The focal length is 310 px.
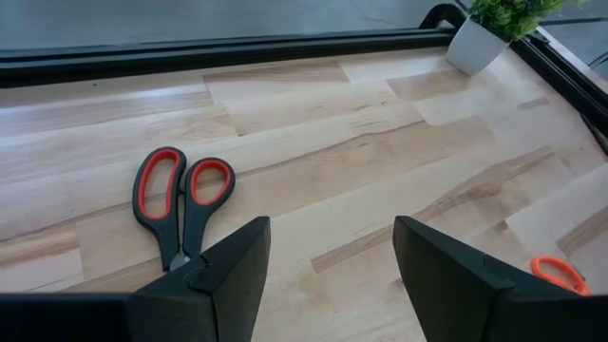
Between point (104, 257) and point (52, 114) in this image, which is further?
point (52, 114)

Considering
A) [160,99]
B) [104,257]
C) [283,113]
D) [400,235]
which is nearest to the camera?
[400,235]

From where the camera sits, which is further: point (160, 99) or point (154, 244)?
point (160, 99)

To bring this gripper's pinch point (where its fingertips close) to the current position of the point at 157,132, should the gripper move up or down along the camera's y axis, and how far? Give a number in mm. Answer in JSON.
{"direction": "up", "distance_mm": 55}

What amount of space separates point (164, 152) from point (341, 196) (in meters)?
0.16

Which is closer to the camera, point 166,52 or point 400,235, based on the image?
point 400,235

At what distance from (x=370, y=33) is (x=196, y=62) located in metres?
0.25

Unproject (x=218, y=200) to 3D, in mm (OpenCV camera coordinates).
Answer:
(-69, 22, 243)

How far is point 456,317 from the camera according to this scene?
71 mm

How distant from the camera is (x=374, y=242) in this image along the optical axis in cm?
27.3

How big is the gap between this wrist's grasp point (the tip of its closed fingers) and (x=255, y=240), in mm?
35

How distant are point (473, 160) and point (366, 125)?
14.3cm

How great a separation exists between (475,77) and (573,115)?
7.34 inches

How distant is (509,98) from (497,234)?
0.886ft

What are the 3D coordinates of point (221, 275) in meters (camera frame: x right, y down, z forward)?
(-0.018, 0.021, 0.064)

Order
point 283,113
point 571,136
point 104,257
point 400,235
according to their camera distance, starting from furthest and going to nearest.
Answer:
point 571,136, point 283,113, point 104,257, point 400,235

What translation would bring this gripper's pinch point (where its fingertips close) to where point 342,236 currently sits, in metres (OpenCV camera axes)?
(0.021, 0.035, 0.159)

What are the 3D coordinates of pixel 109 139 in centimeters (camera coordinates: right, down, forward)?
(-16.5, -2.9, 25.5)

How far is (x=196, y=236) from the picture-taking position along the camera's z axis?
22.5 cm

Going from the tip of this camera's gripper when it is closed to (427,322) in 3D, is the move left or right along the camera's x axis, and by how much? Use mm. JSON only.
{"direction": "right", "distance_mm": 23}

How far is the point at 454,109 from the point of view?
421 millimetres

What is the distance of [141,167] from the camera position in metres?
0.24

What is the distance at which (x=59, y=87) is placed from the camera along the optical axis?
0.27 metres

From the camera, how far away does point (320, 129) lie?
329 mm

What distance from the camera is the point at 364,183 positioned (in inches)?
12.06

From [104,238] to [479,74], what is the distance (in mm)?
546

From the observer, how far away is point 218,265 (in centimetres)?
6.8
